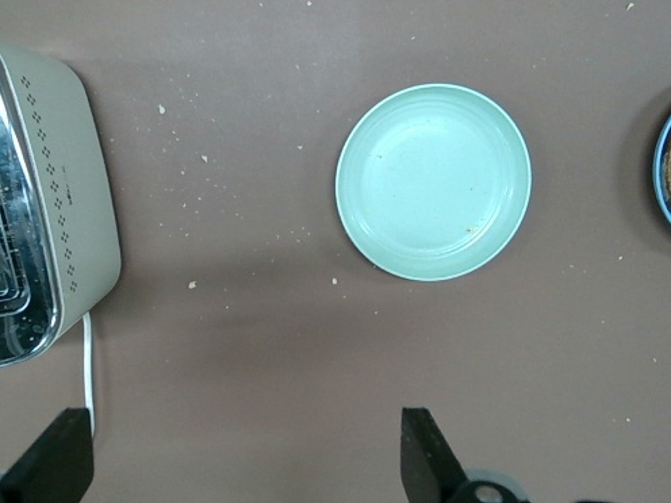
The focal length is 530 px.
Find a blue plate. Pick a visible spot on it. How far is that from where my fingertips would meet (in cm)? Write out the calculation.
Where the fingertips would meet: at (248, 418), depth ≈ 16.4 cm
Blue plate: at (432, 188), depth ≈ 54.5 cm
Ahead = object depth - fingertip depth = 54.5 - 16.4 = 38.1 cm
Right of the fingertips ≈ 16.7 cm
Down from the fingertips ≈ -9.6 cm
Distance = √(ahead² + right² + down²) = √(38.1² + 16.7² + (-9.6)²) = 42.7 cm
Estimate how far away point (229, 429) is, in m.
0.59
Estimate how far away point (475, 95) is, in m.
0.51
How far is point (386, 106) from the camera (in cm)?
52.1
